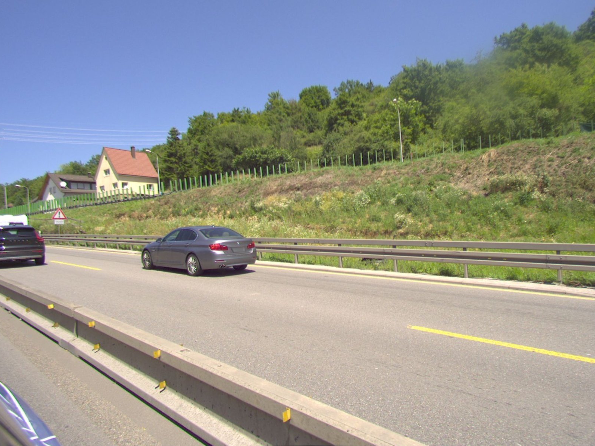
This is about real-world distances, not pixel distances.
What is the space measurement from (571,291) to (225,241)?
7884 mm

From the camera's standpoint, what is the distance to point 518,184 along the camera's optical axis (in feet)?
61.0

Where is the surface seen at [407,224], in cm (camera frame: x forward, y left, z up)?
(1924, -577, -9)

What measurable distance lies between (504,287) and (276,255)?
18.3 ft

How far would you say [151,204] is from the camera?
125 ft

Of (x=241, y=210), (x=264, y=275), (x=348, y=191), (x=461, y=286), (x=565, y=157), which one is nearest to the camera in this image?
(x=461, y=286)

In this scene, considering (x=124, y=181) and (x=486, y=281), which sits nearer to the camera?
(x=486, y=281)

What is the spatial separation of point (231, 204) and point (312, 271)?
20038mm

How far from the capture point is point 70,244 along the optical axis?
1232 inches

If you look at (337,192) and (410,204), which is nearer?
(410,204)

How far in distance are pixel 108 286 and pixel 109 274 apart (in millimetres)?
2983

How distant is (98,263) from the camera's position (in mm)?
15993

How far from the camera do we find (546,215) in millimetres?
16414

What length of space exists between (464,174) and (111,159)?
6324cm

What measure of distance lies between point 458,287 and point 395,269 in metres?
2.66

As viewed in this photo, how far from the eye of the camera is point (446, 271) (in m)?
9.86

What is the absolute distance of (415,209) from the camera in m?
19.8

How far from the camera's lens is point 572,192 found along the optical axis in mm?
17126

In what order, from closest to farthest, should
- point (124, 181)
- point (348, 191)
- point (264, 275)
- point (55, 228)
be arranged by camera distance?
1. point (264, 275)
2. point (348, 191)
3. point (55, 228)
4. point (124, 181)

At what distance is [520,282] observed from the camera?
26.4 feet

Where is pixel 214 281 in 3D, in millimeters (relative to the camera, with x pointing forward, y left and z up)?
(9917, 2182, -1496)

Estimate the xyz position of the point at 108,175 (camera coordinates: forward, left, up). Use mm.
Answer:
(68282, 34069, 8229)

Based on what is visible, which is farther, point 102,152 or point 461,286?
point 102,152
